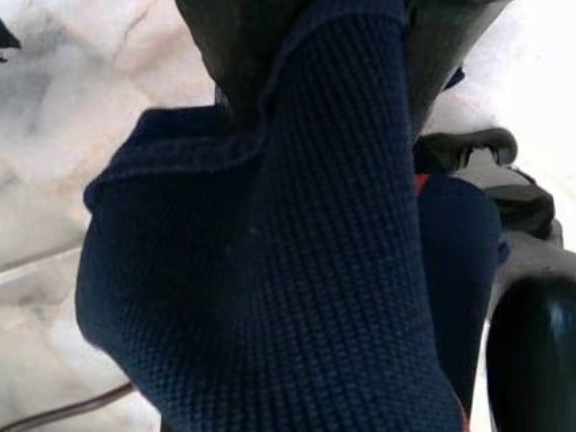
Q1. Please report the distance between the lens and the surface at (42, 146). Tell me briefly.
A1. 85 cm from the camera.

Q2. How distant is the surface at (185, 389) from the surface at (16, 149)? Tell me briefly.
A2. Best guess: 91 cm.

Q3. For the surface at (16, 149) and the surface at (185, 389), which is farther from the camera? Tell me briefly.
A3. The surface at (16, 149) sits farther back.

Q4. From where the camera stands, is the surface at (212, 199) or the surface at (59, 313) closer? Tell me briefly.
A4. The surface at (212, 199), by the look of it.

